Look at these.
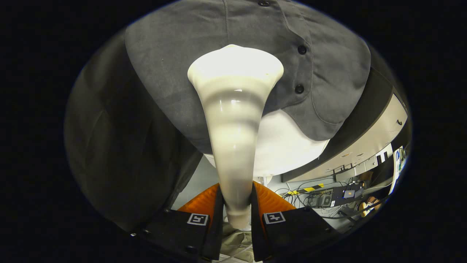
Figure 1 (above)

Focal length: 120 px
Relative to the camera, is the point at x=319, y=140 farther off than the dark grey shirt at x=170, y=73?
yes
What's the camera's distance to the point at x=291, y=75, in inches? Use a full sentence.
The camera sees the point at x=291, y=75 at a depth of 5.9 inches.
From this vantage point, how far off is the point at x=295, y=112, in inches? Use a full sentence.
Seen from the camera, the point at x=295, y=112 lies at a depth of 7.7 inches.
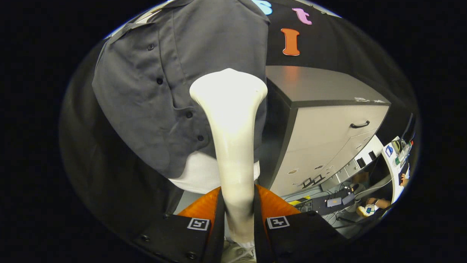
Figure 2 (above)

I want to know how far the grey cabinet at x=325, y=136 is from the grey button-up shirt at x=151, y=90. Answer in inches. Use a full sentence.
Measured point to point, the grey cabinet at x=325, y=136 and the grey button-up shirt at x=151, y=90 are 18.9 inches apart.
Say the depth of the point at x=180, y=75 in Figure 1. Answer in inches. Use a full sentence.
The range from the camera to the point at x=180, y=75 in Figure 1 is 6.1 inches.
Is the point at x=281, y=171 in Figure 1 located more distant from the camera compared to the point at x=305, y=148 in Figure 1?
yes
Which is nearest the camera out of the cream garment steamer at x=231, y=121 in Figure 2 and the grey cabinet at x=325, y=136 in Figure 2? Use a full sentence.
The cream garment steamer at x=231, y=121 in Figure 2 and the grey cabinet at x=325, y=136 in Figure 2 differ in depth, and the closer of them is the cream garment steamer.
